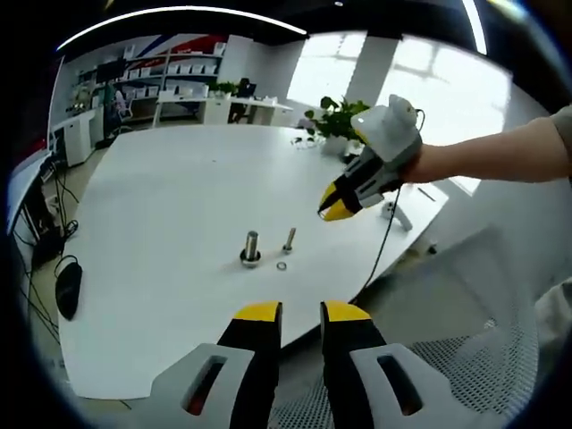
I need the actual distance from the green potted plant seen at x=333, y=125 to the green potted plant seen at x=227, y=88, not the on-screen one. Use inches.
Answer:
about 118.7in
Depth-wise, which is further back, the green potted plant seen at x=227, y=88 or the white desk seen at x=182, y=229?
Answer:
the green potted plant
